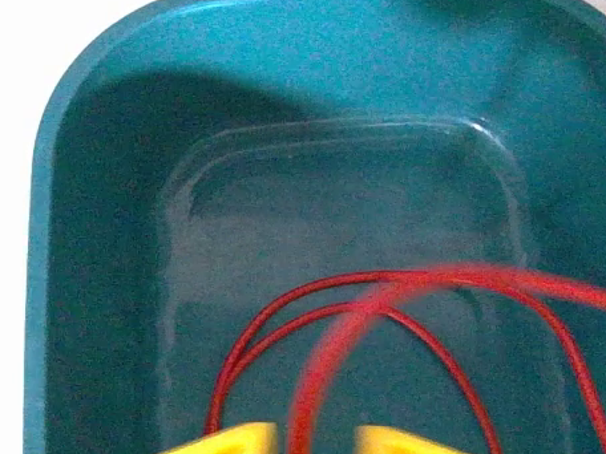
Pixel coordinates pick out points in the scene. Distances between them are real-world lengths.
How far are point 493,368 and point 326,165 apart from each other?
0.094 meters

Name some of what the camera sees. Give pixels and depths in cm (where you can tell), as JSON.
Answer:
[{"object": "teal bin", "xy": [68, 97], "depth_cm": 13.5}, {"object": "blurred red cable", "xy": [427, 286]}]

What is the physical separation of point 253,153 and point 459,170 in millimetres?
77

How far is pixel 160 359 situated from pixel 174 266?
0.107 ft

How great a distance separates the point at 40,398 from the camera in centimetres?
11.5

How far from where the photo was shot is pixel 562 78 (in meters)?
0.157

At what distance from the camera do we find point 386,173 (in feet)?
0.643

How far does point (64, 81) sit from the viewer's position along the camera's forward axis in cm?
13.6

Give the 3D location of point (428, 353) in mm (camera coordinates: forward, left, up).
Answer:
(180, -44, -44)

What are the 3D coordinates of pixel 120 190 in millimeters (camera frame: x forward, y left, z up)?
(164, 57, 11)

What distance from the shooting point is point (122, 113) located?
0.155 metres

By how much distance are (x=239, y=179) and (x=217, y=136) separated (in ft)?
0.058

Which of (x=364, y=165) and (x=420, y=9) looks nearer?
(x=420, y=9)

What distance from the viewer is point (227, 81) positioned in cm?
17.0

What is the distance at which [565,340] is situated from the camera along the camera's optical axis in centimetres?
16.5

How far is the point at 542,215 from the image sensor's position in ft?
0.601

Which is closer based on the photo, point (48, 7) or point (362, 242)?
point (362, 242)
